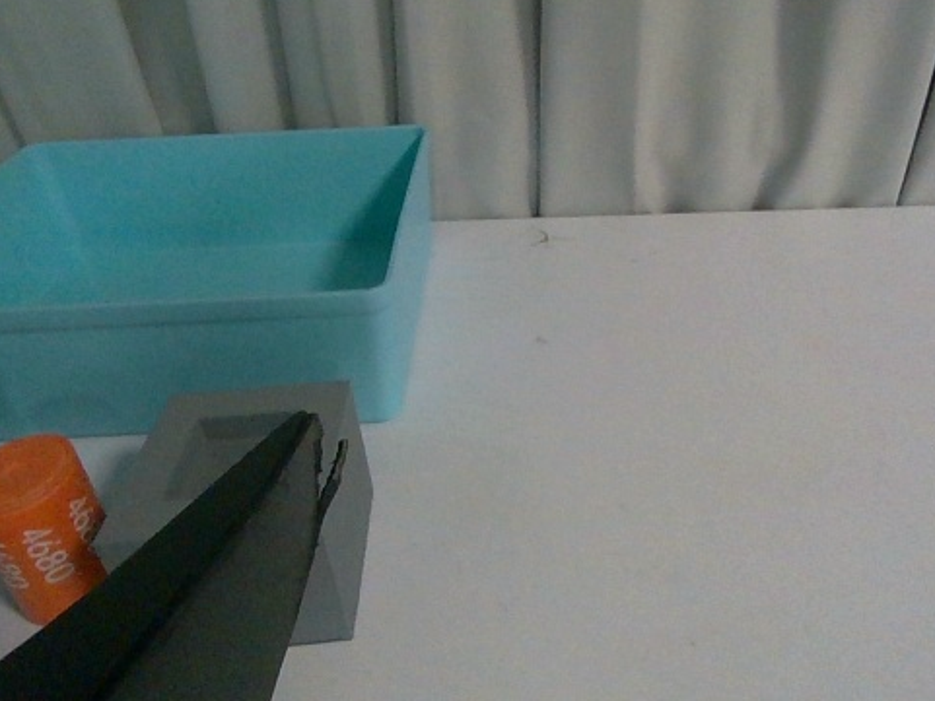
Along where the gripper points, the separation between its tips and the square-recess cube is 139 mm.
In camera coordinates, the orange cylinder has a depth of 329 mm.
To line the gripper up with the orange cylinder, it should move 228 mm to the left and 199 mm down.
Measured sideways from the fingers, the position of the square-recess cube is 97 mm to the left.
